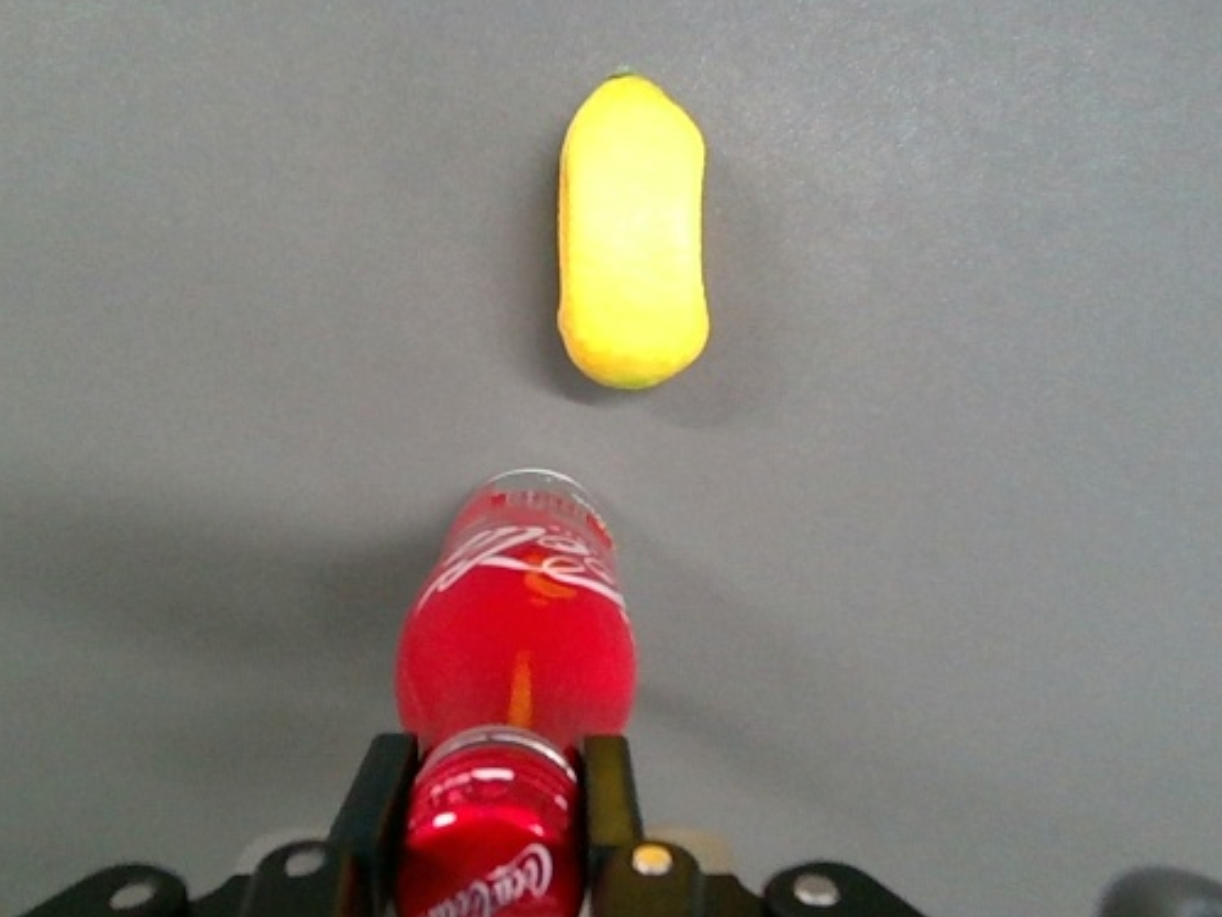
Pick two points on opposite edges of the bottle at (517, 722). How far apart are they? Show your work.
Physical size ≈ 4.2 cm
Opposite edges: (402, 722), (624, 722)
Size in the image = 624 - 402 = 222 px
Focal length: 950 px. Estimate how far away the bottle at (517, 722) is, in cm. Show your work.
Depth = focal length * physical size / size in the image = 950 * 4.2 / 222 = 18.0 cm
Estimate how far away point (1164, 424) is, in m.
0.301
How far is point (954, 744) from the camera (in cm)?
31.8
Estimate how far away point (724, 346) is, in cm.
29.6
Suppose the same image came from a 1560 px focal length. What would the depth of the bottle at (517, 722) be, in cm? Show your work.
Depth = focal length * physical size / size in the image = 1560 * 4.2 / 222 = 29.5 cm
